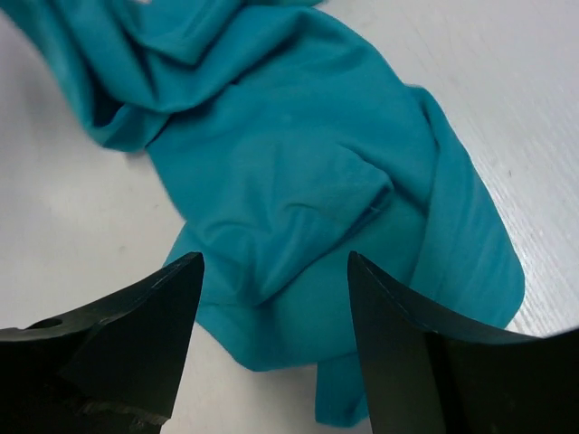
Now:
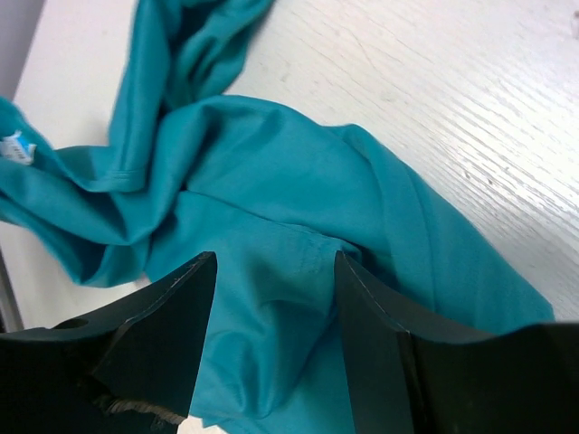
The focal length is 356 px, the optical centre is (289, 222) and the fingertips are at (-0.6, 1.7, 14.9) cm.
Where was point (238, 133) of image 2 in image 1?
[314, 53]
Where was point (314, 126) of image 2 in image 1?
[392, 75]
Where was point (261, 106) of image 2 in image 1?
[352, 37]
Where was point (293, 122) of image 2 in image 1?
[374, 64]
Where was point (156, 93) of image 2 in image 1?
out of view
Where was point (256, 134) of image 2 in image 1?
[333, 61]
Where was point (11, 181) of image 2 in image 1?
out of view
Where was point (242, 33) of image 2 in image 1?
out of view
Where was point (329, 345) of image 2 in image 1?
[339, 253]
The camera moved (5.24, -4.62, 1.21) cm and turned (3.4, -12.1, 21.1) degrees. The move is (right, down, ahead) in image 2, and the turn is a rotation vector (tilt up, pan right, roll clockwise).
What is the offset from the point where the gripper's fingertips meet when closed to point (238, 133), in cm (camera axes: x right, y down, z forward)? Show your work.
Same point in image 1: (314, 53)
Lens distortion: small
With the camera's turn undone = (314, 53) rotated by (-3.4, 12.1, -21.1) degrees = (329, 64)
Shift in x = 329 - 238 = 91 px
Pixels from centre = 329 - 289 = 40 px
Depth = (focal length * move right - pixels from centre * move ahead) / shift = (356 * 5.24 - 40 * 1.21) / 91 = (1865.44 - 48.4) / 91 = 1817.04 / 91 = 20.0 cm
Right of the camera = (x - centre x) * depth / focal length = (238 - 289) * 20.0 / 356 = -2.9 cm
Down from the camera = (y - centre y) * depth / focal length = (133 - 222) * 20.0 / 356 = -5.0 cm
Offset = (right, down, depth) - fingertips = (-2.9, -5.0, 20.0) - (-0.6, 1.7, 14.9) = (-2.3, -6.7, 5.1) cm
Between the fingers? no
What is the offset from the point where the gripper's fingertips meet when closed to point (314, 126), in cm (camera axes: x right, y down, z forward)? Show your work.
Same point in image 1: (392, 75)
Lens distortion: small
With the camera's turn undone = (392, 75) rotated by (-3.4, 12.1, -21.1) degrees = (413, 47)
Shift in x = 413 - 314 = 99 px
Pixels from centre = 413 - 289 = 124 px
Depth = (focal length * move right - pixels from centre * move ahead) / shift = (356 * 5.24 - 124 * 1.21) / 99 = (1865.44 - 150.04) / 99 = 1715.4 / 99 = 17.3 cm
Right of the camera = (x - centre x) * depth / focal length = (314 - 289) * 17.3 / 356 = 1.2 cm
Down from the camera = (y - centre y) * depth / focal length = (126 - 222) * 17.3 / 356 = -4.7 cm
Offset = (right, down, depth) - fingertips = (1.2, -4.7, 17.3) - (-0.6, 1.7, 14.9) = (1.8, -6.4, 2.4) cm
Between the fingers? no
